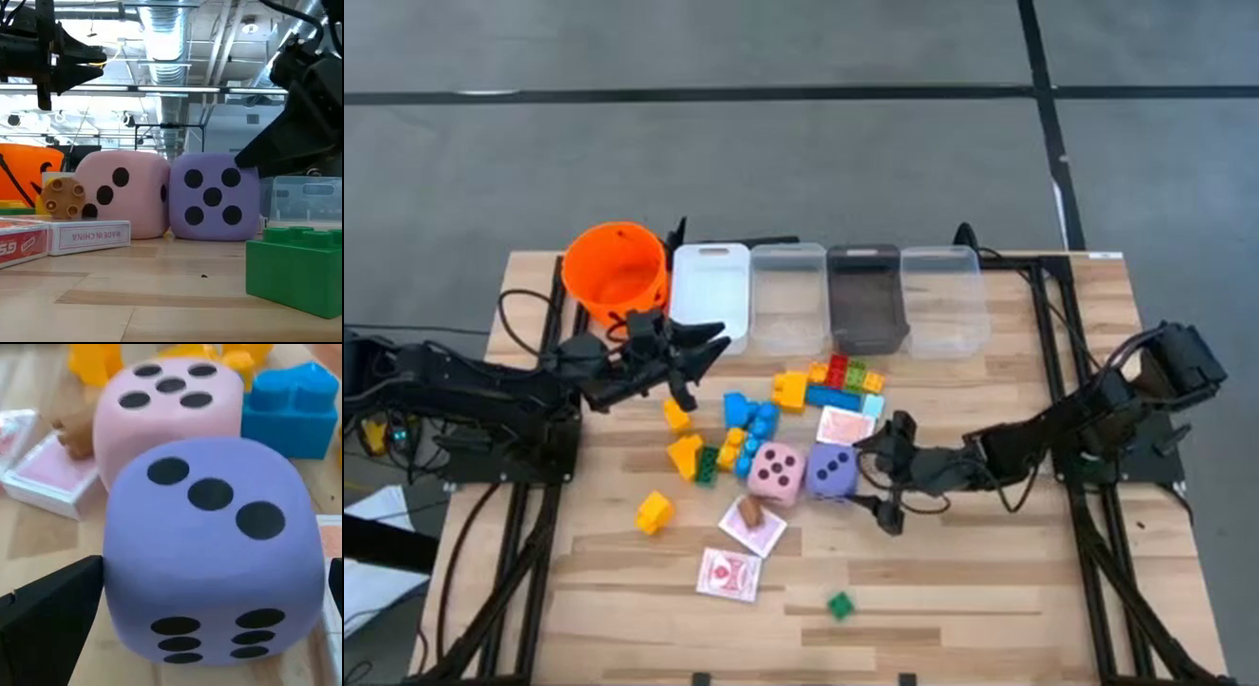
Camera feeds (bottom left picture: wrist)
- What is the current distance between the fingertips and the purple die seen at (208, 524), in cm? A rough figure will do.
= 2
